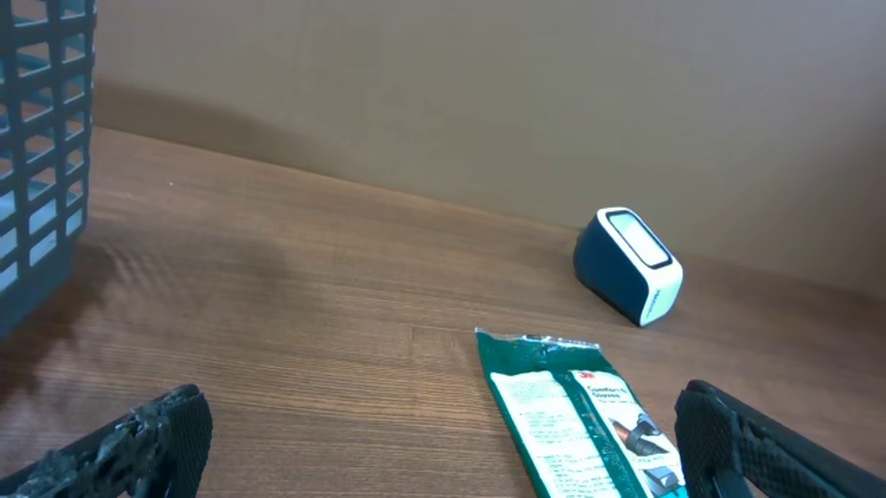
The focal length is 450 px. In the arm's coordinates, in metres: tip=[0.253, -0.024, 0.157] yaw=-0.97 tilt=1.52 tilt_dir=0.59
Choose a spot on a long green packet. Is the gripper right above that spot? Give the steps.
Long green packet: pixel (598, 451)
Spot straight below the gripper: below the image
Gap right in the image ≈ 0.156 m
Gap up in the image ≈ 0.132 m
Image right, in the arm's axes = (cos(yaw), sin(yaw)) = (cos(-0.97), sin(-0.97)) = (0.565, -0.825)
Image up, in the arm's axes = (-sin(yaw), cos(yaw)) = (0.825, 0.565)
Move = gap right × image right + gap up × image up = 0.156 × (0.565, -0.825) + 0.132 × (0.825, 0.565) = (0.197, -0.054) m
Goal = tip + move = (0.253, -0.024) + (0.197, -0.054) = (0.450, -0.078) m
Distance to move = √(0.197² + (-0.054)²) = 0.204 m
Lined up (within 0.02 m)? 0.204 ≥ 0.02, so no
